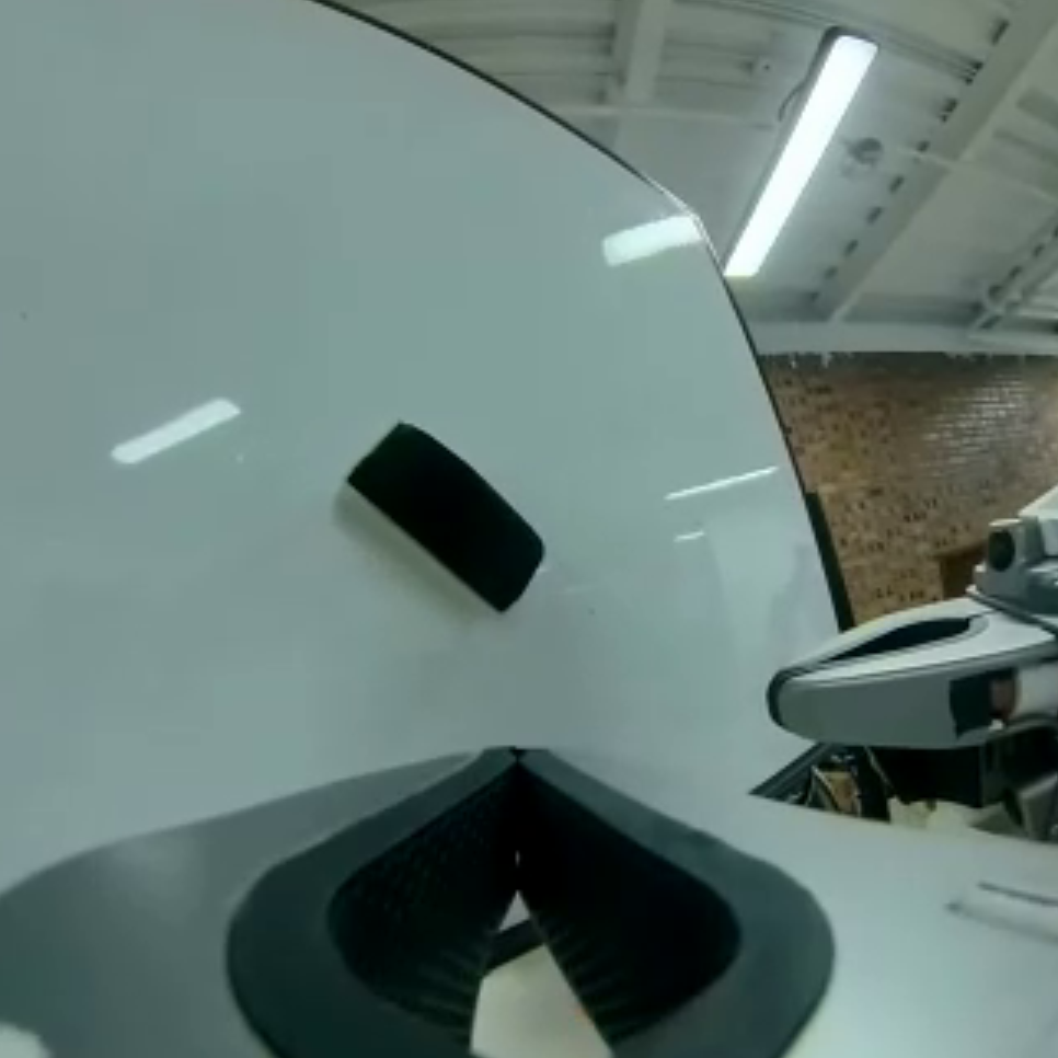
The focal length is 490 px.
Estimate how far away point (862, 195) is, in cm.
234.7
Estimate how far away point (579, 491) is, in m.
0.386
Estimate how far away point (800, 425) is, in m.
2.962
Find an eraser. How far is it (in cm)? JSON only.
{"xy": [441, 510], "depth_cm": 27.7}
